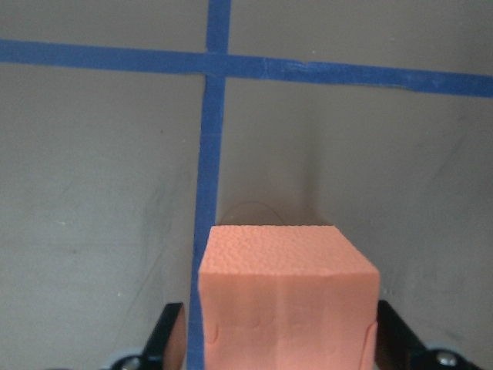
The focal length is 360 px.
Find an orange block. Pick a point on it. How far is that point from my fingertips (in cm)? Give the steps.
Where the fingertips would meet: pixel (274, 315), depth ≈ 16.0 cm
Orange block: pixel (288, 292), depth ≈ 11.9 cm
Ahead = object depth - fingertip depth = 11.9 - 16.0 = -4.1 cm
Right of the fingertips ≈ 0.1 cm
Down from the fingertips ≈ -2.3 cm
Straight-line distance = √(ahead² + right² + down²) = √((-4.1)² + 0.1² + (-2.3)²) = 4.7 cm
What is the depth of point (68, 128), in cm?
16.7
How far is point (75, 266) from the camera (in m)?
0.176
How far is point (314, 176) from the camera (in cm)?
17.1
